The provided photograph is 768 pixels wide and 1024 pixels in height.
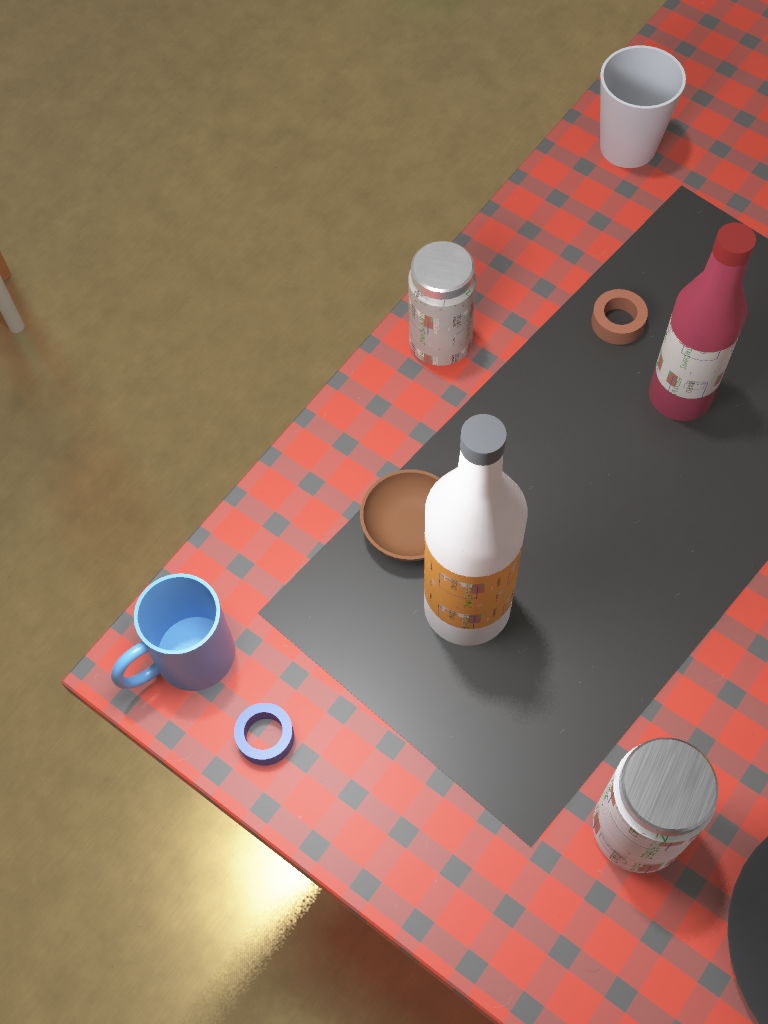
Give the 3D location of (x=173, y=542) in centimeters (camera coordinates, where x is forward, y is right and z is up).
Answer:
(213.0, -35.8, -5.2)

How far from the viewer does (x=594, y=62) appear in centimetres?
259.2

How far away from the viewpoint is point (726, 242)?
97.6 centimetres

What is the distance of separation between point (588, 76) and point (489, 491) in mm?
1951

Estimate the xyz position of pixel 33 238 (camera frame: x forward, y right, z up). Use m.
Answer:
(2.424, -0.679, 0.530)

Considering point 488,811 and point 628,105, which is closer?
point 488,811

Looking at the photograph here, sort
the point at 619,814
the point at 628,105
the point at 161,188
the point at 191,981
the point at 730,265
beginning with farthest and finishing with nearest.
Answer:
the point at 161,188, the point at 191,981, the point at 628,105, the point at 730,265, the point at 619,814

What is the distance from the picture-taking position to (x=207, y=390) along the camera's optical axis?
2.262 meters

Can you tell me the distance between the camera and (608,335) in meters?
1.203

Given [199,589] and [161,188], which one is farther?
[161,188]

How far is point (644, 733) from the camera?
3.419 ft

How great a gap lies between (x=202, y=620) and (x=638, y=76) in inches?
27.84

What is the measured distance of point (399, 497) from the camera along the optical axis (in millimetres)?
1136

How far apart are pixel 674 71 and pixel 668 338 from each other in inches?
12.90

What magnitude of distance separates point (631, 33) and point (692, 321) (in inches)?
71.23

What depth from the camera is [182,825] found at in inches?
75.50

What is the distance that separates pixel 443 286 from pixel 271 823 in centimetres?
48.0

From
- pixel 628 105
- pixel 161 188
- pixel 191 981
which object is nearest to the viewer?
pixel 628 105

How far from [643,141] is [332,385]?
407 mm

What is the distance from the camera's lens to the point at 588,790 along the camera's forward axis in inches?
40.24

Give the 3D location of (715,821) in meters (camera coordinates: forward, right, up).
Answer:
(1.009, 0.267, -0.249)

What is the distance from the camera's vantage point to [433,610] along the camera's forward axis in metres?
1.047
